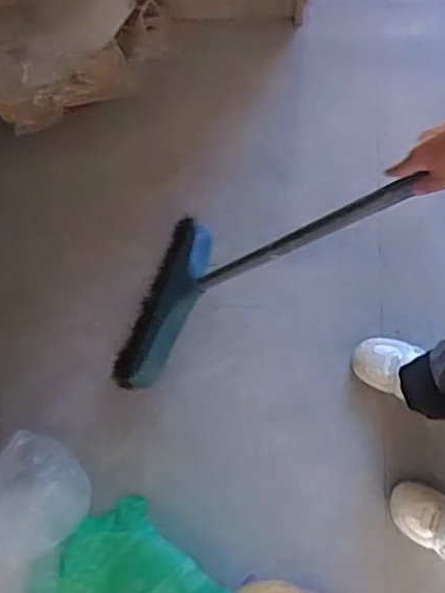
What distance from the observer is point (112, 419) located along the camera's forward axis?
48.13 inches

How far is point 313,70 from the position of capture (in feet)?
4.666

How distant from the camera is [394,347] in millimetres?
1183

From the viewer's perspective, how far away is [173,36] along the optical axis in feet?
4.431

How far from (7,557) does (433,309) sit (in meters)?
0.897

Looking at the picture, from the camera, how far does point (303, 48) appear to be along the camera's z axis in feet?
4.613

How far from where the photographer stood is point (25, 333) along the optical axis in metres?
1.267

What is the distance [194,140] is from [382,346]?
2.002 feet

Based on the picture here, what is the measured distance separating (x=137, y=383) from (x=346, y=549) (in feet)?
1.662

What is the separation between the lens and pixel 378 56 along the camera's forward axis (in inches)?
59.47

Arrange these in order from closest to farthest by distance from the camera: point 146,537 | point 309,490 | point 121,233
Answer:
point 146,537, point 309,490, point 121,233

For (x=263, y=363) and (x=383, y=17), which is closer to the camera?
(x=263, y=363)

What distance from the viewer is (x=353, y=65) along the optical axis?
1.445m

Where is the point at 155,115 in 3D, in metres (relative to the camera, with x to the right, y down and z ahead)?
(-0.150, -0.407, 1.324)

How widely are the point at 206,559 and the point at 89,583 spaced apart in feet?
0.746

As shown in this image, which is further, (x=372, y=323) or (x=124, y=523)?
(x=372, y=323)

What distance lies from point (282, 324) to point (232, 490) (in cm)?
34.2

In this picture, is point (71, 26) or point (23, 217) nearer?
point (71, 26)

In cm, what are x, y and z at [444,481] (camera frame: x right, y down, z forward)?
(42.2, 34.9, 118.0)

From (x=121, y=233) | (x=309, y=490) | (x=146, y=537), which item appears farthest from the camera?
(x=121, y=233)

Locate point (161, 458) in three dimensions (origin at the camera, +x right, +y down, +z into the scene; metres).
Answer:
(-0.119, 0.317, 1.213)

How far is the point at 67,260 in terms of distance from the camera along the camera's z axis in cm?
130.9

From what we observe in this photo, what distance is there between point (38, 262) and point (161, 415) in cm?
42.1
